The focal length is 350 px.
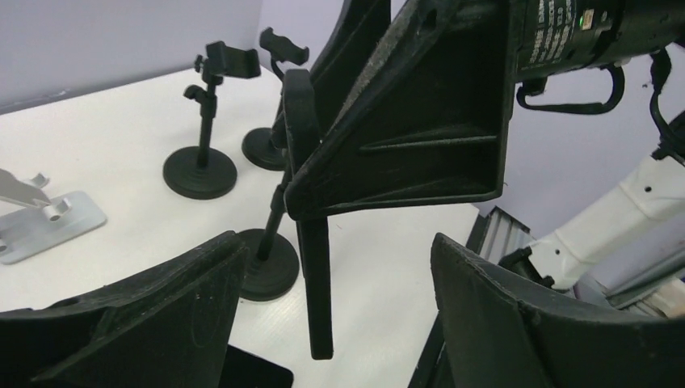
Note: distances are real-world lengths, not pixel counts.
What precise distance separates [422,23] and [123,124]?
629 millimetres

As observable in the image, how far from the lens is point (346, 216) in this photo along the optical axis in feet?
2.055

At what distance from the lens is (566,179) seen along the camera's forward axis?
2.343ft

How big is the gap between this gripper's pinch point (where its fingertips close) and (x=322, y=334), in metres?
0.057

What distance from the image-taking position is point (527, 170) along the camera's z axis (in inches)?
29.33

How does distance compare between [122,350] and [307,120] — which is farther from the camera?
[307,120]

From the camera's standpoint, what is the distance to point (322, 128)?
203 mm

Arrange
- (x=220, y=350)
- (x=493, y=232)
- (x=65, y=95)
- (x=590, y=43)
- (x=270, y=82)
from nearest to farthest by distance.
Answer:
(x=220, y=350) → (x=590, y=43) → (x=65, y=95) → (x=493, y=232) → (x=270, y=82)

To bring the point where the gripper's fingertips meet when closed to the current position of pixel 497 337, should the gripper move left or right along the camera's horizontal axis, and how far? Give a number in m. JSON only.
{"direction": "right", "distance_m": 0.040}

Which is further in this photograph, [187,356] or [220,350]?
[220,350]

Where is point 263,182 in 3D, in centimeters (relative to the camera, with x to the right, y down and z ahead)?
(-14.5, -2.8, 61.0)

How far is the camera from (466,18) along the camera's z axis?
10.5cm

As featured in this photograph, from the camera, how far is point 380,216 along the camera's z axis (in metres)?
0.658

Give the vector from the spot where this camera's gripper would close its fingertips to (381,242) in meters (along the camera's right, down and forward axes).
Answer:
(0.065, 0.061, 0.463)

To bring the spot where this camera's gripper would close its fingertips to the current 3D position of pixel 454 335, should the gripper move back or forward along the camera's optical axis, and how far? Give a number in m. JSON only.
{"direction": "back", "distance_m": 0.036}

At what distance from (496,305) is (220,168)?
55.5cm

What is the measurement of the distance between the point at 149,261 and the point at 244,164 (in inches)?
9.37

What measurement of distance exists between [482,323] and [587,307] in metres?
0.025

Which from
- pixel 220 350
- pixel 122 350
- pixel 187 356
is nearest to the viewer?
pixel 122 350

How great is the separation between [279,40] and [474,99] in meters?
0.470

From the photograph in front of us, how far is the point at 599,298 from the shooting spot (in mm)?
715

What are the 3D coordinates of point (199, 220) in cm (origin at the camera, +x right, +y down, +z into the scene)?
(-21.6, 3.2, 51.1)

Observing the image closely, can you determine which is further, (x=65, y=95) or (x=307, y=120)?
(x=65, y=95)

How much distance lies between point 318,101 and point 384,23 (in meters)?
0.055

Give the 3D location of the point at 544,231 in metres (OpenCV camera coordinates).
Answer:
(0.446, 0.076, 0.788)

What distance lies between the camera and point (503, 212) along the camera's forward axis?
2.685ft

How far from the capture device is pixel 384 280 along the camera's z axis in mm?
558
